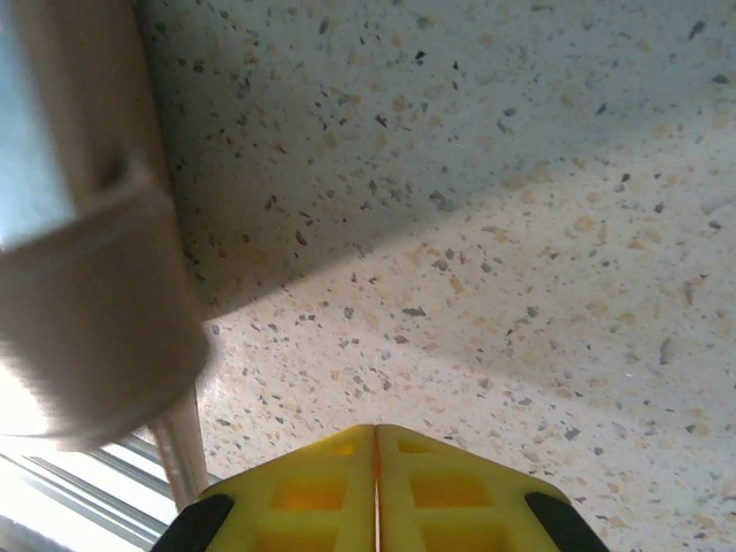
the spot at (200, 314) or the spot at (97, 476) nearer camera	spot at (200, 314)
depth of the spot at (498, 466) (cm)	7.1
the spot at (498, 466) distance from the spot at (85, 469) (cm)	21.1
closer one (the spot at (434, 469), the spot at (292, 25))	spot at (434, 469)
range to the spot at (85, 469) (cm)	20.6
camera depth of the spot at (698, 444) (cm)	9.9
